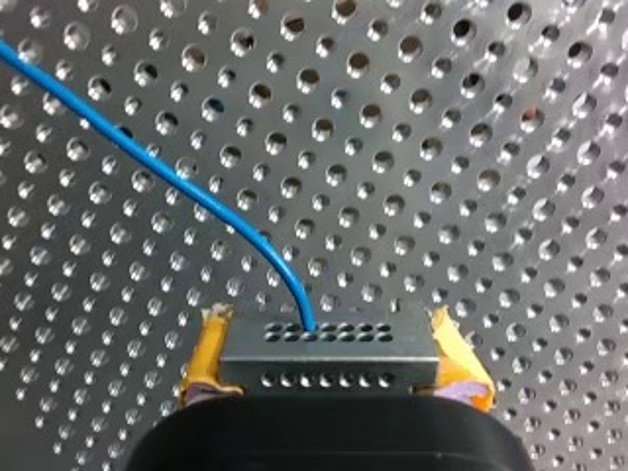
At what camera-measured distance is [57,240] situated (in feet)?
0.879

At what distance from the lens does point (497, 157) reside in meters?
0.244

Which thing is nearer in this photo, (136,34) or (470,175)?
(136,34)

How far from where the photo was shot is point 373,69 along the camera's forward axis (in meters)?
0.230

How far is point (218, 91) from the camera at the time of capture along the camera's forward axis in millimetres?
236

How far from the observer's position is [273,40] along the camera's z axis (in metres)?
0.226

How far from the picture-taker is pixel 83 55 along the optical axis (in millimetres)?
231

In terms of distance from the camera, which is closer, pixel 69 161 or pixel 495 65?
pixel 495 65

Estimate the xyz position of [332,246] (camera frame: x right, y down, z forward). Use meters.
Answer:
(0.008, 0.005, 0.266)

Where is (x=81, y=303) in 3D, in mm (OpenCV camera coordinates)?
(-111, 32, 283)

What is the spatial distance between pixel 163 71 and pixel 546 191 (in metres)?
0.164

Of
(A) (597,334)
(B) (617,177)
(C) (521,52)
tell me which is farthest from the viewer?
(A) (597,334)

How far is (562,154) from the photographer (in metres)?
0.242

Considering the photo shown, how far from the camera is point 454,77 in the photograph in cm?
23.0

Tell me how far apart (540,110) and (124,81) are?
0.164 metres

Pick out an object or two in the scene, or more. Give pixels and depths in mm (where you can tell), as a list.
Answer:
- black connector [330,366]: 104 mm
- blue cable [142,161]

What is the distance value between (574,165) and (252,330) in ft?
0.599

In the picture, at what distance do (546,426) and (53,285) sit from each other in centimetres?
25.8
